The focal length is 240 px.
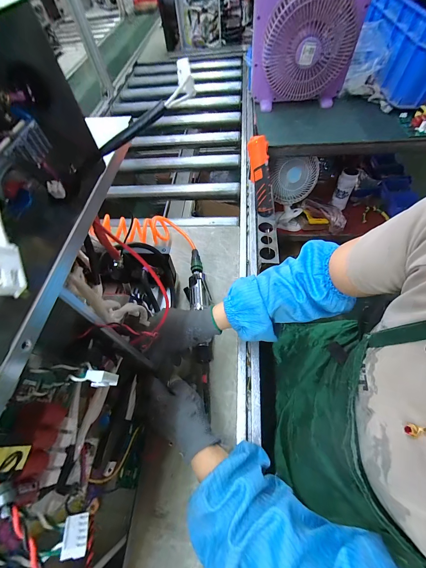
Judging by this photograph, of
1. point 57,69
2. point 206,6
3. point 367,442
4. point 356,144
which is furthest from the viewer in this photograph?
point 206,6

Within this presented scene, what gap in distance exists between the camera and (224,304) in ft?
1.259

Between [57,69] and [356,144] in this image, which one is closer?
[57,69]

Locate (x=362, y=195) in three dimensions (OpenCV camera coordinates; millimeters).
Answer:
(712, -420, 1134)

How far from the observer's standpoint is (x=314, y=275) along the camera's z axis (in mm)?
336

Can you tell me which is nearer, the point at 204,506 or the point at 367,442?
the point at 367,442

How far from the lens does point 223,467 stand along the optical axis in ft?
0.902

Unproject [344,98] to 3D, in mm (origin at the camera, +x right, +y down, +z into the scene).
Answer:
(460, -652, 838)

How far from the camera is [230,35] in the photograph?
1.187m

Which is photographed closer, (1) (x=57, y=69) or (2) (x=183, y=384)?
(1) (x=57, y=69)

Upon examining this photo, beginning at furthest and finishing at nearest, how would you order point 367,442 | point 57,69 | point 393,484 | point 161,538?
point 161,538 → point 367,442 → point 393,484 → point 57,69

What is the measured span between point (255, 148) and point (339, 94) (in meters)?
0.557

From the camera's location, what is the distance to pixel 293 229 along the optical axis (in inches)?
42.81

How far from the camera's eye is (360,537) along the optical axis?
229 millimetres

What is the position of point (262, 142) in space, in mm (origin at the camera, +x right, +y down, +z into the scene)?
(120, -344, 580)

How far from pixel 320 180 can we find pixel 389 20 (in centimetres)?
53.8

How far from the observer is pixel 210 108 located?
1.046 meters

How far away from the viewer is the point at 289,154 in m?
0.781

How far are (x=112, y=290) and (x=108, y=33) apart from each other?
2.207m

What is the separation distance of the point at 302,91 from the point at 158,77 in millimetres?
814

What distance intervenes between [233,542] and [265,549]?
34 mm

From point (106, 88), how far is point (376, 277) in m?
1.353

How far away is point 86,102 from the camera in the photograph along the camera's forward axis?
1.403m
